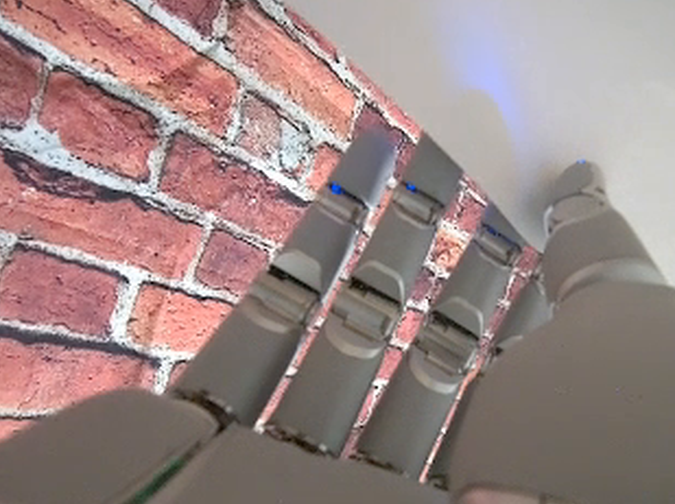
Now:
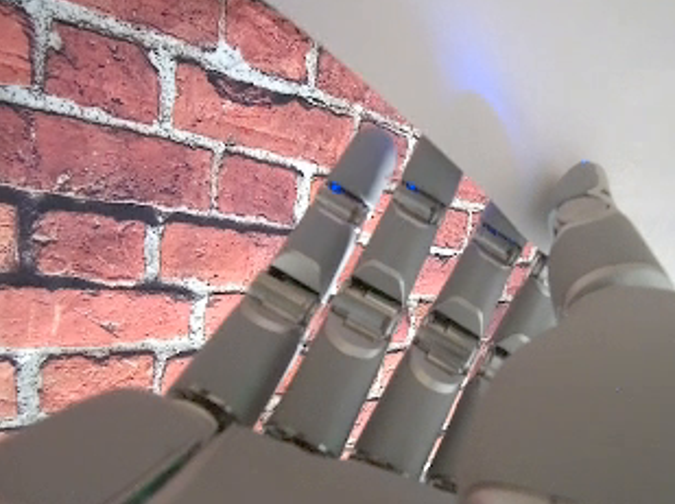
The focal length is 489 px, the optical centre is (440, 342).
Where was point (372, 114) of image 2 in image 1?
[228, 225]
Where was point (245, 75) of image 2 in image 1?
[62, 162]
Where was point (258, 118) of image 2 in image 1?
[73, 213]
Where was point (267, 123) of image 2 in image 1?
[85, 219]
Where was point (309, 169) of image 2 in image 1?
[137, 275]
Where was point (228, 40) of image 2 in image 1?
[42, 121]
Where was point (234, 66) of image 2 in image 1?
[47, 150]
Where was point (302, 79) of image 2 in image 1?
[141, 177]
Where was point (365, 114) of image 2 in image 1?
[220, 224]
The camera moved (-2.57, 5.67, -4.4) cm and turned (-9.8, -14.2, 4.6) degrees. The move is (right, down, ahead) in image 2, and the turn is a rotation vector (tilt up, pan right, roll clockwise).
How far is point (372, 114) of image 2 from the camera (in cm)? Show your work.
Same point in image 1: (228, 225)
Lens distortion: small, but non-square pixels can throw off triangulation
Depth by eye ~ 58.1 cm
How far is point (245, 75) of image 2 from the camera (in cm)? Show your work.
Same point in image 1: (62, 162)
Lens distortion: small, but non-square pixels can throw off triangulation
Depth by eye ~ 48.4 cm
